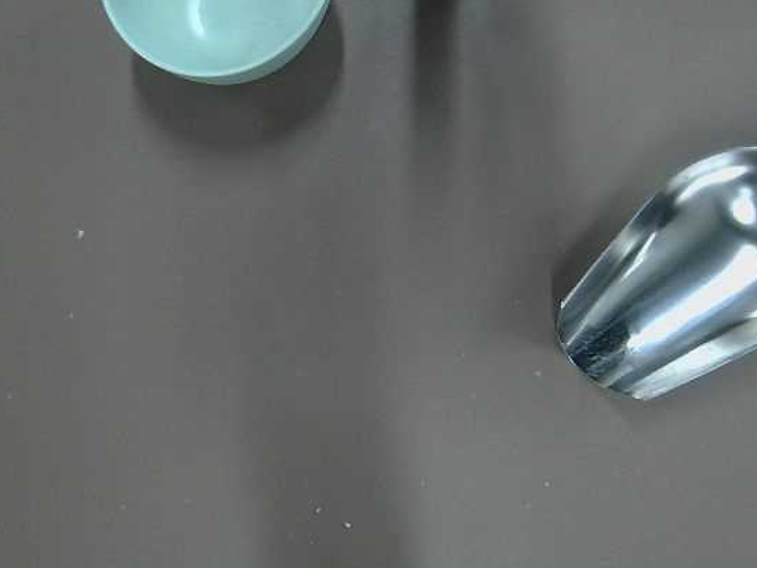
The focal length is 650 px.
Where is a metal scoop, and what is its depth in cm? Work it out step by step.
Position in the image: (676, 301)
Opposite edges: (648, 203), (725, 363)
Apparent size = sqrt((725 - 648)^2 + (363 - 203)^2) = 178 px
Actual size: about 9.3 cm
Distance from the camera = focal length * actual size / apparent size = 650 * 9.3 / 178 = 34.0 cm
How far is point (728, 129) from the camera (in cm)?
36.1
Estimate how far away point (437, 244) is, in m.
0.382
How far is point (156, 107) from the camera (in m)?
0.409
